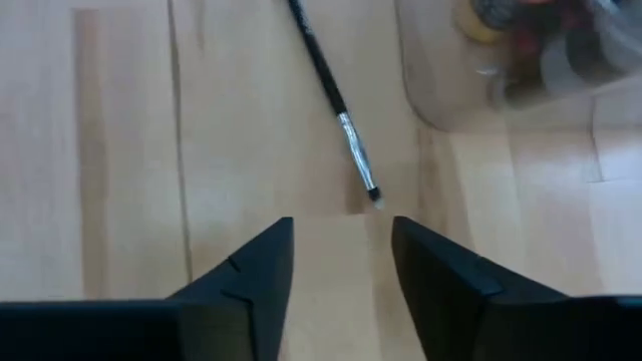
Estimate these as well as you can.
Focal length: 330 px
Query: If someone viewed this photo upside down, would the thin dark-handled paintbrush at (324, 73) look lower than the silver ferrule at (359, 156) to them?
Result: yes
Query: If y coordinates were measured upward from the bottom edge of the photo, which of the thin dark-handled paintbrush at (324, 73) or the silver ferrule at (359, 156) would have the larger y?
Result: the thin dark-handled paintbrush
